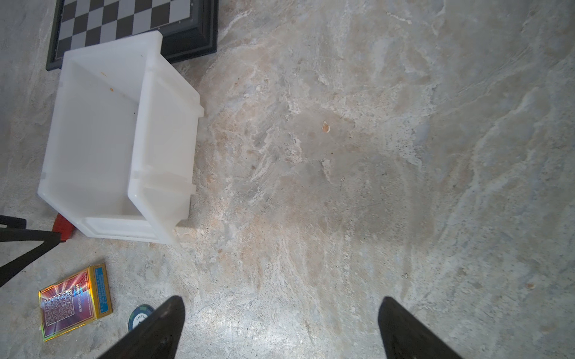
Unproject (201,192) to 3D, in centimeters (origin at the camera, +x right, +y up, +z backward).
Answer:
(-9.3, -0.4, -24.1)

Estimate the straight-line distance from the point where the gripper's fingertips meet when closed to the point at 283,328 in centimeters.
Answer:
12.6

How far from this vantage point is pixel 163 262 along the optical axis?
0.240m

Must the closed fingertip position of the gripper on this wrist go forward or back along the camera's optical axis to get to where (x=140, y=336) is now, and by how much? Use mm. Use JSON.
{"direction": "back", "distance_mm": 26}

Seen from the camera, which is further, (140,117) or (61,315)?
(61,315)

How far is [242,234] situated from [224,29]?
254 mm

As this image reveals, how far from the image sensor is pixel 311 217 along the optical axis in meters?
0.204

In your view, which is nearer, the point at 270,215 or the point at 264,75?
the point at 270,215

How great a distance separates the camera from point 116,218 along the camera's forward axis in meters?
0.208

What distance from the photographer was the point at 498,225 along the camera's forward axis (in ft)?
0.538

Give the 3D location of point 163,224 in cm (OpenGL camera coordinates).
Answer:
(-10.8, -3.1, -18.9)

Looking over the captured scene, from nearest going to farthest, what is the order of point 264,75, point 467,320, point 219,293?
point 467,320, point 219,293, point 264,75

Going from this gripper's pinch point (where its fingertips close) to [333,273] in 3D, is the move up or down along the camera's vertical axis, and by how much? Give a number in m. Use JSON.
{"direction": "down", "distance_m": 0.025}

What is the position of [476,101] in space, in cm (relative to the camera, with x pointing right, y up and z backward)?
(17.7, 7.4, -18.1)

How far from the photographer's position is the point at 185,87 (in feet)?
0.739

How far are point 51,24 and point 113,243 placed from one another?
0.321m

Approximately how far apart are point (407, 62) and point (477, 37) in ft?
0.195

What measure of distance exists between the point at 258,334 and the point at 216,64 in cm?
30.2

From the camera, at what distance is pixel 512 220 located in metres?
0.162

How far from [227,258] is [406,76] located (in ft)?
0.836

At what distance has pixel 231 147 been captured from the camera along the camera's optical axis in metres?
0.240

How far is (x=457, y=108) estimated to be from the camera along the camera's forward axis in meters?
0.184

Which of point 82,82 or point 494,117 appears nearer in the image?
point 494,117

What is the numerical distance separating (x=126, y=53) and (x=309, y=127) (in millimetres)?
195

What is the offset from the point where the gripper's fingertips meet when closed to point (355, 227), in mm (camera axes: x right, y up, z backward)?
(74, 16, -97)

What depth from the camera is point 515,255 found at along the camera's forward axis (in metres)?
0.158

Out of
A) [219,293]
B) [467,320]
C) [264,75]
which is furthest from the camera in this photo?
[264,75]
